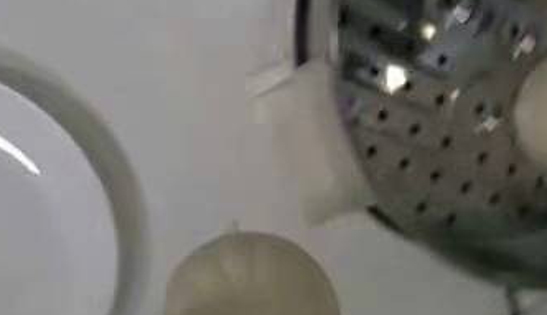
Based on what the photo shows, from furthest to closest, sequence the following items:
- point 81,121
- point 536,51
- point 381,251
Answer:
point 381,251, point 81,121, point 536,51

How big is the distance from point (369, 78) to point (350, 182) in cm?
8.6

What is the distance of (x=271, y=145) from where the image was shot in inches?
19.58

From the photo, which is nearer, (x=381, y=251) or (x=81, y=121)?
(x=81, y=121)

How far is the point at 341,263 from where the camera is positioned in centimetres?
53.0

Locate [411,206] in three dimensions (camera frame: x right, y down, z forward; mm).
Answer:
(93, 35, 378)

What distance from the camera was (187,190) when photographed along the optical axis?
487 mm

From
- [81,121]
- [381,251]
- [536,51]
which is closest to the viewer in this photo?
[536,51]

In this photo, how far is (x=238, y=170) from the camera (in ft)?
1.621

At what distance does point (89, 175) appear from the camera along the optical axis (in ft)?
1.458

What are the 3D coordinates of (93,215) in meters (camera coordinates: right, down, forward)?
(-0.157, 0.050, 0.454)

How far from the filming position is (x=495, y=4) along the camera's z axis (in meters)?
0.367

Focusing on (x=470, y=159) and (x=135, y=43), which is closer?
(x=470, y=159)

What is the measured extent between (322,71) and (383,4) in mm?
93

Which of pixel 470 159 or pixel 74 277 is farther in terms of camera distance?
pixel 74 277

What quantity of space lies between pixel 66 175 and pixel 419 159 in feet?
0.928

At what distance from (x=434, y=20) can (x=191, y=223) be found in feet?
0.864

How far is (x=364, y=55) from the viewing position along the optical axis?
0.355 meters

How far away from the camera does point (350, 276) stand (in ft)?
1.753

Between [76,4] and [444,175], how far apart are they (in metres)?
0.316

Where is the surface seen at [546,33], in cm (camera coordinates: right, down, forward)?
(17.6, -7.9, 37.7)

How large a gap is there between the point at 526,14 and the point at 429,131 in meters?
0.094

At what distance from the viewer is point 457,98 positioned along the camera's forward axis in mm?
372
